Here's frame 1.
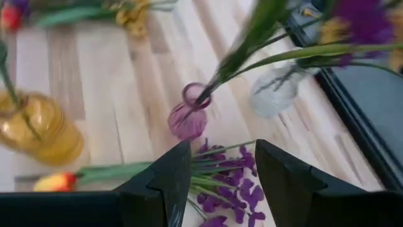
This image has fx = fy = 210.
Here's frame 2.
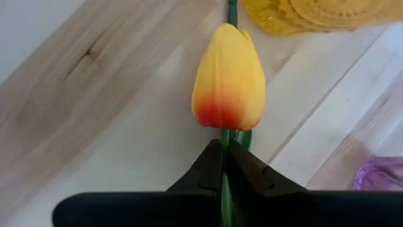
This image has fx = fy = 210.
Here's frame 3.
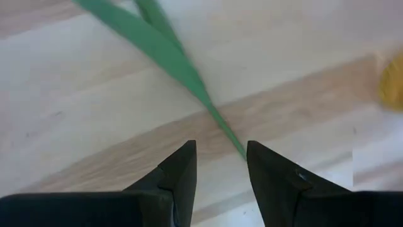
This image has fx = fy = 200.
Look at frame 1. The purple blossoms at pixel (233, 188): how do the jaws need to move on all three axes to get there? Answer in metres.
right 0.035 metres, then down 0.161 metres, then forward 0.159 metres
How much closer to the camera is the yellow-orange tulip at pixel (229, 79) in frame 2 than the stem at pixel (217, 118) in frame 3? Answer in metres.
0.080 metres
